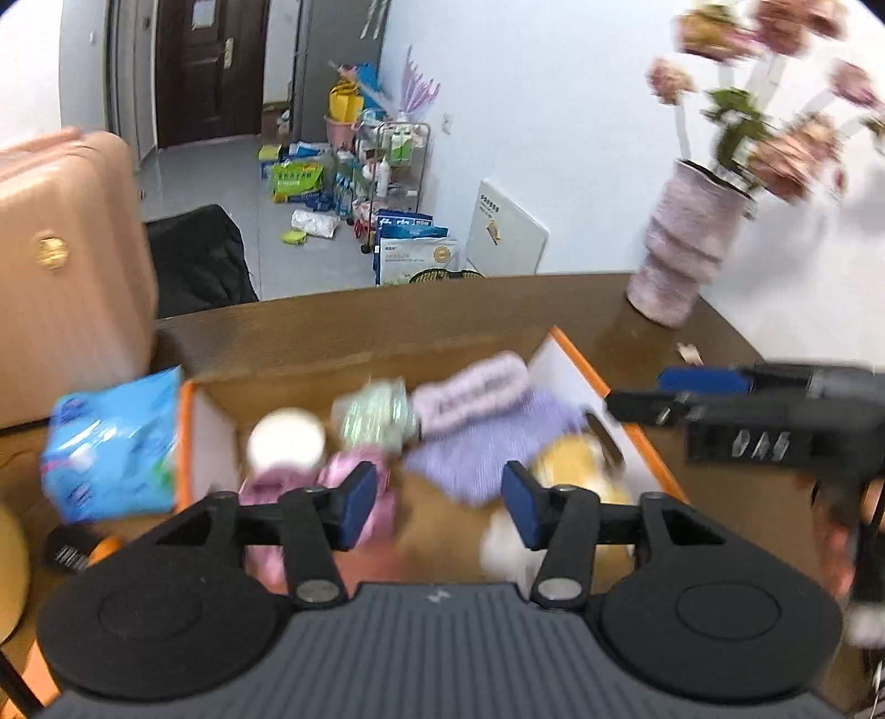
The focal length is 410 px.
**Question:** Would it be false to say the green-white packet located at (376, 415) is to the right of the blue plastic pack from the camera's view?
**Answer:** no

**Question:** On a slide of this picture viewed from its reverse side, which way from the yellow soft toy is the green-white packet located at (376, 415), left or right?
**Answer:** right

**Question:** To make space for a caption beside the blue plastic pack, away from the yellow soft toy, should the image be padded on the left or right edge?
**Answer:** left

